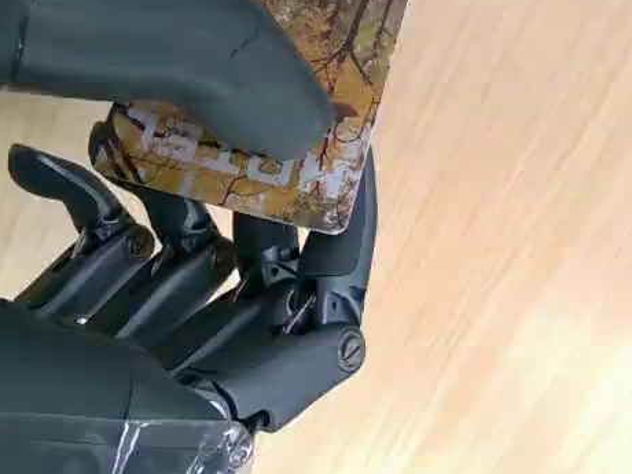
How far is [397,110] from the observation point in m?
0.241

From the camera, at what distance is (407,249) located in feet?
0.898

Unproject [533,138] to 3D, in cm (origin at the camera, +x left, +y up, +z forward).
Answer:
(-10.0, 4.6, 27.2)

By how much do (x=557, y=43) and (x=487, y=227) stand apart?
8.8 cm

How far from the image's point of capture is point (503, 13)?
24.0 centimetres

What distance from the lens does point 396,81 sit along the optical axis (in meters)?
0.235

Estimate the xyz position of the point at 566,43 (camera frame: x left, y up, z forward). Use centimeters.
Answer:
(-10.9, 8.5, 25.6)

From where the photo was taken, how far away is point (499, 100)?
25.7 centimetres

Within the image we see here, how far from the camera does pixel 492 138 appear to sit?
26.4 cm

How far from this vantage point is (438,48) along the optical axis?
0.776 ft

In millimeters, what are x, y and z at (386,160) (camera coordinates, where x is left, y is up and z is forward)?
(-30, 32, 249)

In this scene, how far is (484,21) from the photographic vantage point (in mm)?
238

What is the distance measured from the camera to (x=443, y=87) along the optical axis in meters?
0.245
